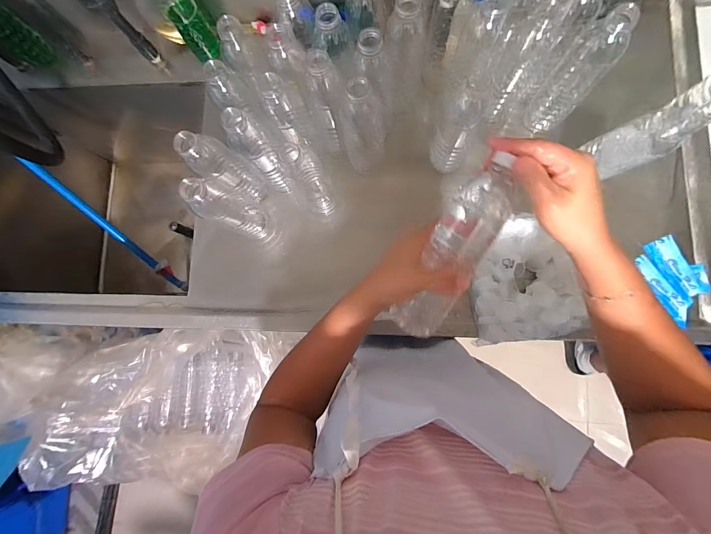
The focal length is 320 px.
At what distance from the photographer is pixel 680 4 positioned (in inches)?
21.76

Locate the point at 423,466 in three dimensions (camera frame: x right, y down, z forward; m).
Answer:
(0.052, 0.152, 0.239)

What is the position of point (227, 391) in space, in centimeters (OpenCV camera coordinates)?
(-34.5, 33.6, 85.5)

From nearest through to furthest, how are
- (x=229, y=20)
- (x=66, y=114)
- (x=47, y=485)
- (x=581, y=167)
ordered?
(x=581, y=167) → (x=229, y=20) → (x=47, y=485) → (x=66, y=114)

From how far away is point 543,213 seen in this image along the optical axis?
29.6 centimetres

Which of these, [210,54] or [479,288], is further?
[210,54]

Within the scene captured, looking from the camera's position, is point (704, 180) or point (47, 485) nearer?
point (704, 180)

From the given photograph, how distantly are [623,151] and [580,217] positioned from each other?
247mm

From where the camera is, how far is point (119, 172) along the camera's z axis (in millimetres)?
1046

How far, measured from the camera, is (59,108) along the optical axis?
820 millimetres

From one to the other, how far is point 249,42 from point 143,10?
14.28 inches

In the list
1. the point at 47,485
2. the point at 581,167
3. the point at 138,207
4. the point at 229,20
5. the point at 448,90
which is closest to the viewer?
the point at 581,167

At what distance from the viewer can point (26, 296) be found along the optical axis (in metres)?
0.629

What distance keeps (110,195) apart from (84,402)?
25.78 inches

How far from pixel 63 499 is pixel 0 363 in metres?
1.122

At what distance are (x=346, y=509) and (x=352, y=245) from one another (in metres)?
0.453

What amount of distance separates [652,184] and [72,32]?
1.149 m

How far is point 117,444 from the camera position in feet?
2.373

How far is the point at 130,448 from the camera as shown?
0.746 meters

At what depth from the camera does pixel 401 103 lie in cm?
55.2

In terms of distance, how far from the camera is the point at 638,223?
0.529 meters

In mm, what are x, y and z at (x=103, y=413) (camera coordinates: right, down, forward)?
(-568, 331, 715)

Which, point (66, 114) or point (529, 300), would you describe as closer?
point (529, 300)
